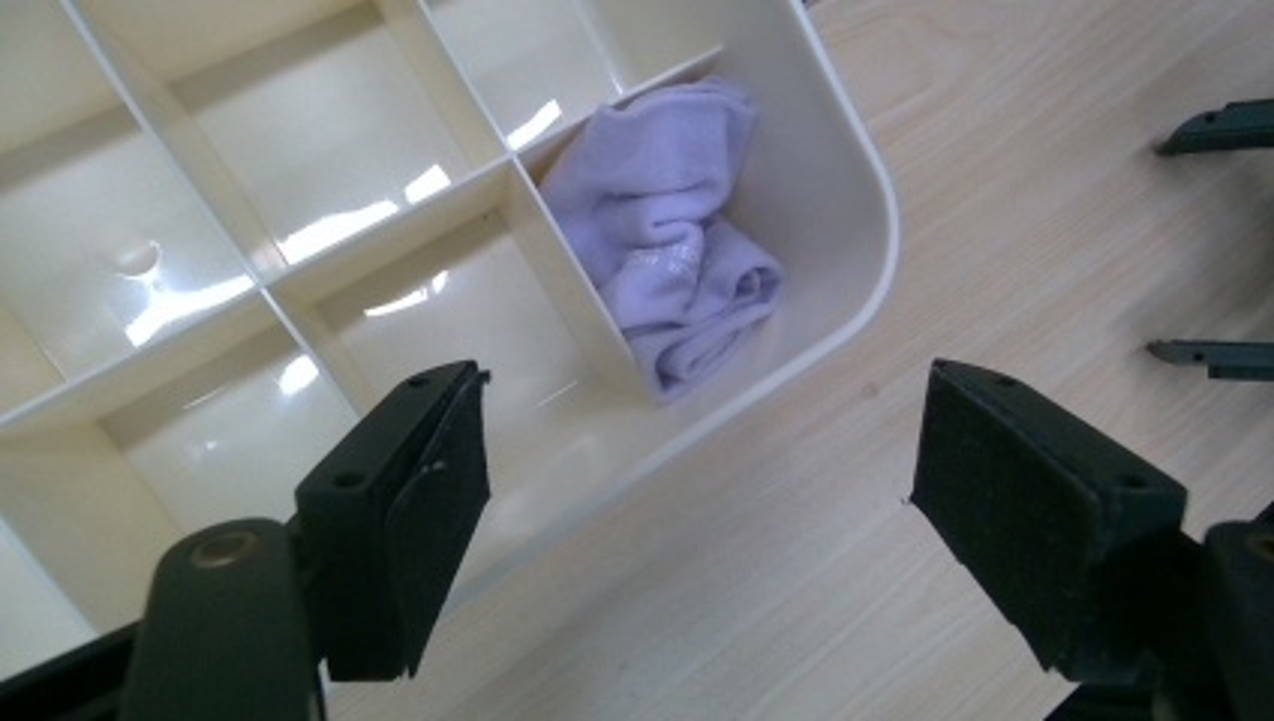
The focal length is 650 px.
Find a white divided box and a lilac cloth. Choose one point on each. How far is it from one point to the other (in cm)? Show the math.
White divided box: pixel (280, 238), depth ≈ 16.9 cm
Lilac cloth: pixel (638, 184), depth ≈ 15.6 cm
Difference in the image plane ≈ 9.4 cm
Depth difference = 16.9 − 15.6 = 1.3 cm
Distance = √(difference in the image plane² + depth difference²) = √(9.4² + 1.3²) = 9.5 cm
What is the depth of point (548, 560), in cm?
19.4
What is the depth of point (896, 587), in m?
0.230
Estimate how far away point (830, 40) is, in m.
0.217
